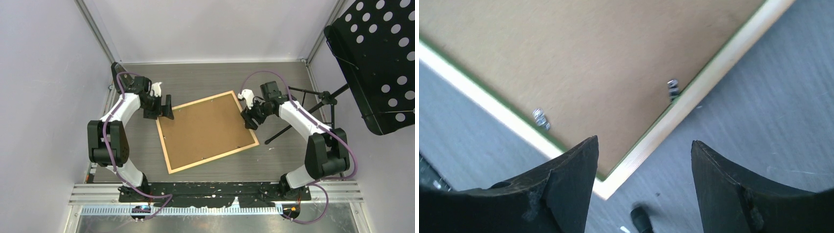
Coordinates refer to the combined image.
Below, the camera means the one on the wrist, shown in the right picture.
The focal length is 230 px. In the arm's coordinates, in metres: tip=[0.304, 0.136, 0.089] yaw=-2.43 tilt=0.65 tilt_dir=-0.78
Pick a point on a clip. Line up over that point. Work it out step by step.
Clip: at (673, 89)
Where the gripper would land: (649, 117)
Error right in the picture ~ 0.022 m
Error up in the picture ~ 0.027 m
Picture right, in the arm's axes = (cos(yaw), sin(yaw)) = (cos(-2.43), sin(-2.43)) = (-0.757, -0.653)
Picture up, in the arm's axes = (-sin(yaw), cos(yaw)) = (0.653, -0.757)
Move = error right * picture right + error up * picture up = 0.022 * (-0.757, -0.653) + 0.027 * (0.653, -0.757) = (0.001, -0.035) m
New position = tip + move = (0.304, 0.136) + (0.001, -0.035) = (0.305, 0.101) m
Length of the move = sqrt(0.001**2 + (-0.035)**2) = 0.035 m
Lined up already (within 0.02 m)? 0.035 >= 0.02, so no
